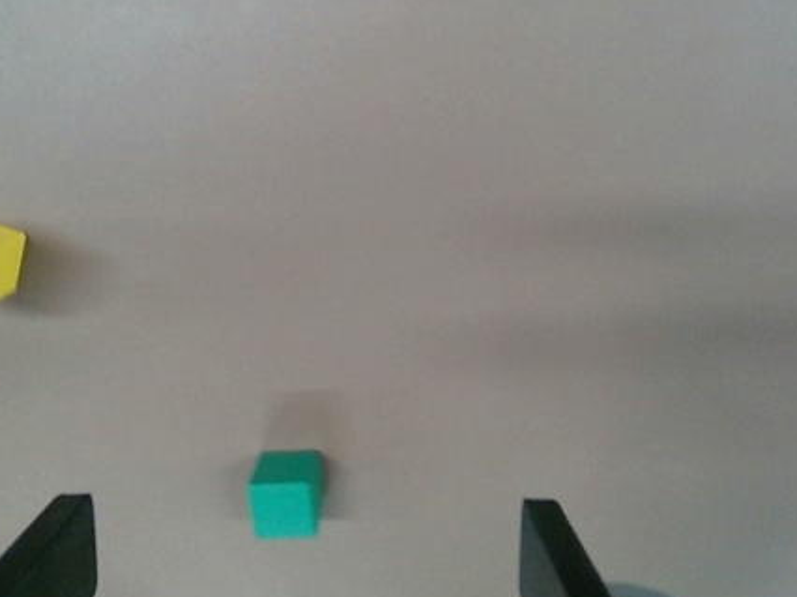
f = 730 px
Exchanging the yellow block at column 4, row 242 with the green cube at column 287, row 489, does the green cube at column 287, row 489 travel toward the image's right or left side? Left.
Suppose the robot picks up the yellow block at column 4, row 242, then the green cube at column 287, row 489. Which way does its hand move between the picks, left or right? Right.
